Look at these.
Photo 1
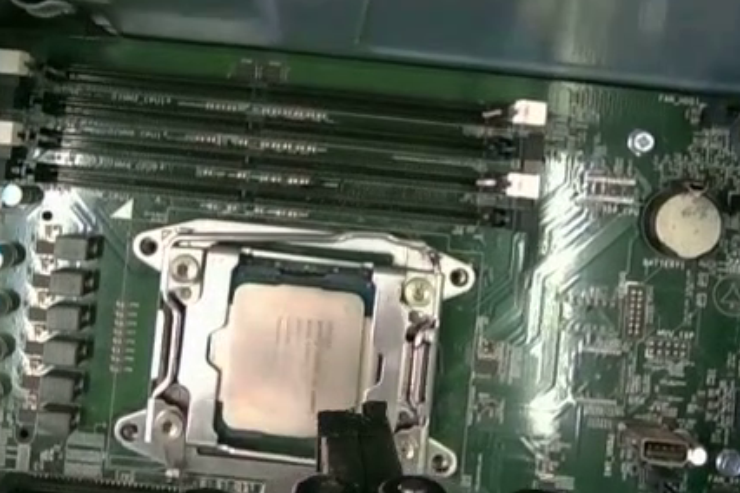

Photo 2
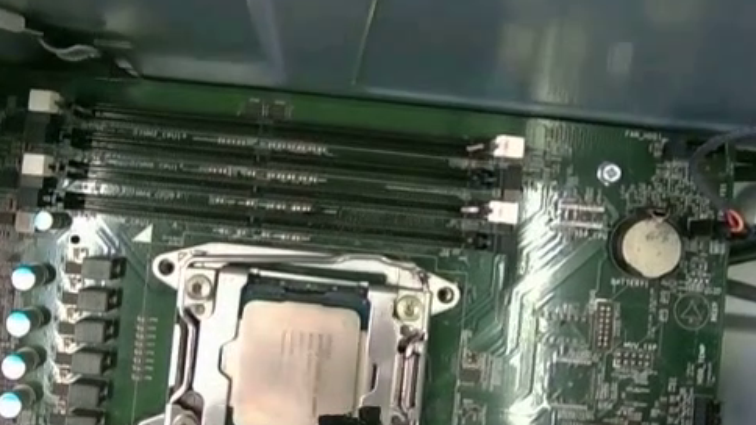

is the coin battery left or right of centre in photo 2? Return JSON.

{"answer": "right"}

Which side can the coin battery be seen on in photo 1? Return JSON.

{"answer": "right"}

